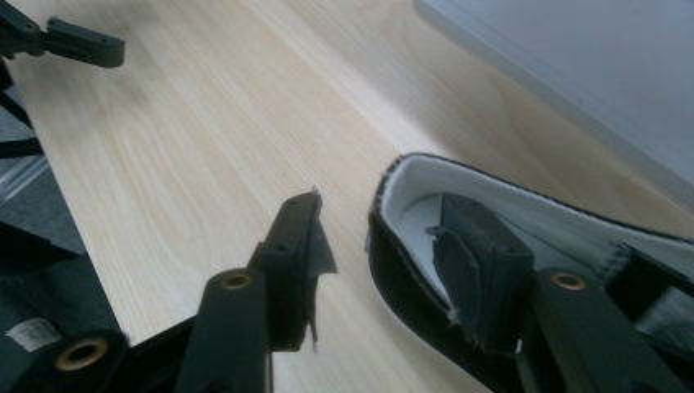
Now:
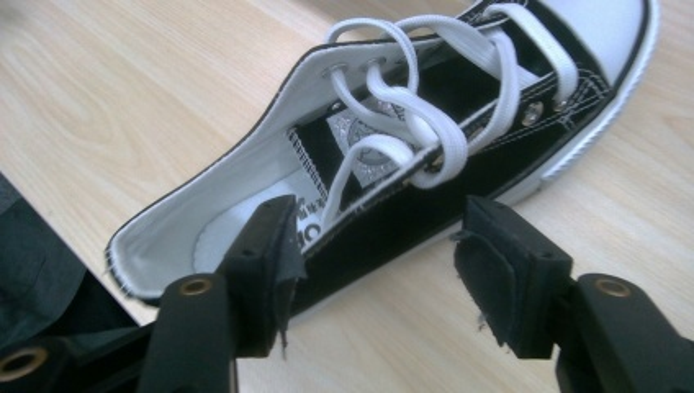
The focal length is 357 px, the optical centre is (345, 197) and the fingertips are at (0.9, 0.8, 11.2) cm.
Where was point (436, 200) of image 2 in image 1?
out of view
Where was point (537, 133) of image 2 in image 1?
out of view
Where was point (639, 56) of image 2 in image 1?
out of view
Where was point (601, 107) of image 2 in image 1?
out of view
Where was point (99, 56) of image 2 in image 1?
[210, 162]
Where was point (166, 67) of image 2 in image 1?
[278, 195]
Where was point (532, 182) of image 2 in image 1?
out of view
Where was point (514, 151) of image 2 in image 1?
out of view
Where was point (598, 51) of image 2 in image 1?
out of view
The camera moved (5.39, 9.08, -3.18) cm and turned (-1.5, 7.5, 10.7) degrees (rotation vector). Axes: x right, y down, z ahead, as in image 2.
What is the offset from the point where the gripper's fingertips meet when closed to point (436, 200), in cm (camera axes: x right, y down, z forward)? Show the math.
Same point in image 1: out of view, so can't triangulate
Depth ≈ 15.8 cm
Right of the camera = (x - centre x) · depth / focal length = (436 - 345) · 15.8 / 357 = 4.0 cm
Down from the camera = (y - centre y) · depth / focal length = (200 - 197) · 15.8 / 357 = 0.1 cm
Offset = (right, down, depth) - fingertips = (4.0, 0.1, 15.8) - (0.9, 0.8, 11.2) = (3.1, -0.7, 4.6) cm
Between the fingers? no
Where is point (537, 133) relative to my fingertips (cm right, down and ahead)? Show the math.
Same point in image 1: out of view, so can't triangulate
Depth ≈ 15.5 cm
Right of the camera = (x - centre x) · depth / focal length = (537 - 345) · 15.5 / 357 = 8.3 cm
Down from the camera = (y - centre y) · depth / focal length = (133 - 197) · 15.5 / 357 = -2.8 cm
Offset = (right, down, depth) - fingertips = (8.3, -2.8, 15.5) - (0.9, 0.8, 11.2) = (7.4, -3.6, 4.3) cm
Between the fingers? no
